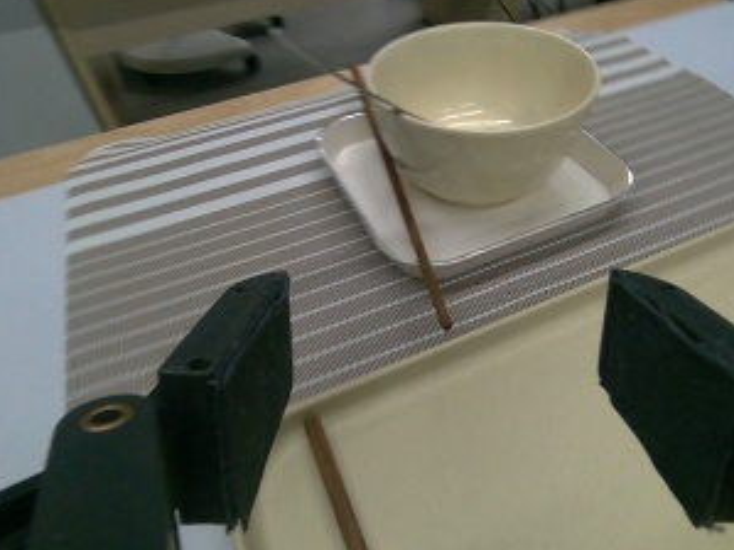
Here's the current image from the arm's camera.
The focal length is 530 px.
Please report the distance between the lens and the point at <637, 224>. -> 0.282 m
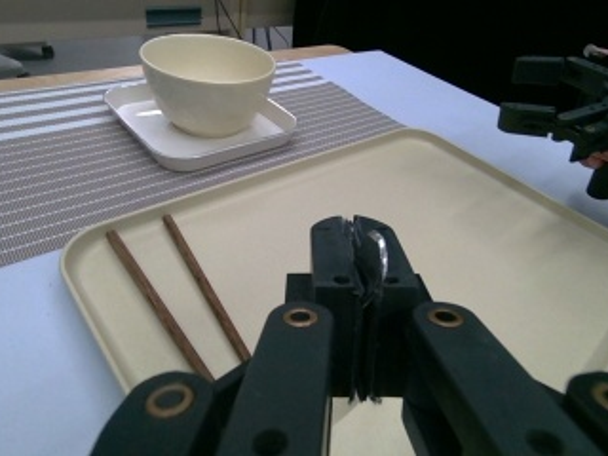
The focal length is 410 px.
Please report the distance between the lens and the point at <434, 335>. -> 0.068 m
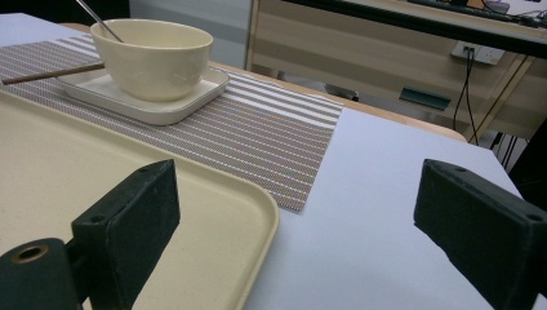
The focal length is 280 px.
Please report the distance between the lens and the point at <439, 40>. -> 1.151 m
